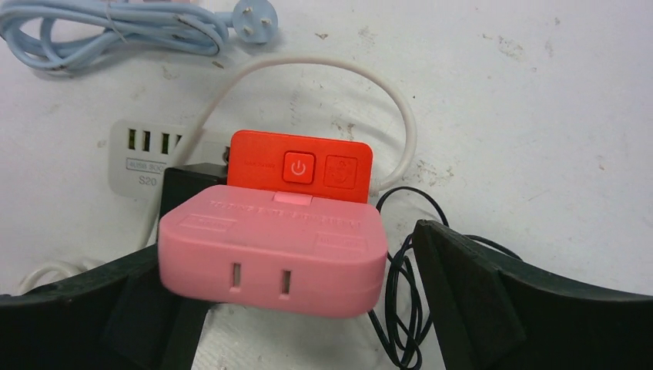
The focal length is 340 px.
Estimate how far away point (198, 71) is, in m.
0.28
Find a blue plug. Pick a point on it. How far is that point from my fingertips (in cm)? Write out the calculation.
Where the fingertips would meet: at (317, 225), depth ≈ 14.9 cm
Blue plug: at (255, 19), depth ≈ 26.4 cm
Forward = object depth - fingertip depth = 26.4 - 14.9 = 11.5 cm
Right of the fingertips ≈ -5.2 cm
Down from the fingertips ≈ -14.9 cm
Straight-line distance = √(forward² + right² + down²) = √(11.5² + (-5.2)² + (-14.9)²) = 19.5 cm
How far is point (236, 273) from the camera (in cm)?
8.5
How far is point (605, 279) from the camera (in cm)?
21.1
